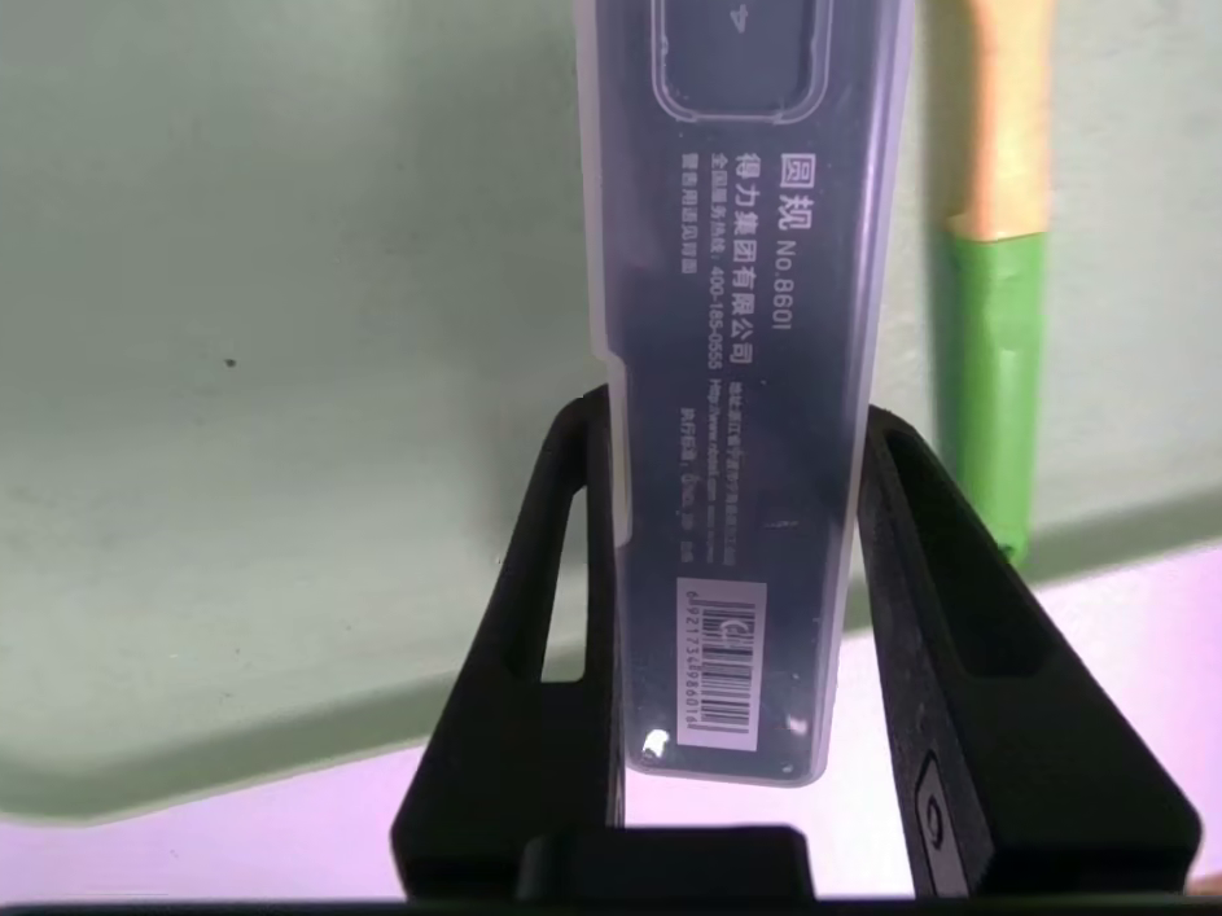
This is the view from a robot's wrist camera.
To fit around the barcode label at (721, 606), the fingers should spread 15 millimetres.
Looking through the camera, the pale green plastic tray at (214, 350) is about 150 millimetres away.
